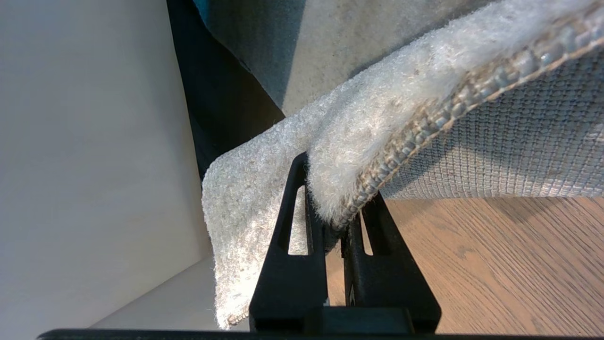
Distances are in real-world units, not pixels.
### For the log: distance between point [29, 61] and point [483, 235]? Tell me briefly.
Estimated: 32.3 centimeters.

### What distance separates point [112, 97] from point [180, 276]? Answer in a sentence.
My estimate is 55.0 centimeters.

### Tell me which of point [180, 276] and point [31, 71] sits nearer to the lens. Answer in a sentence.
Point [31, 71] is closest.

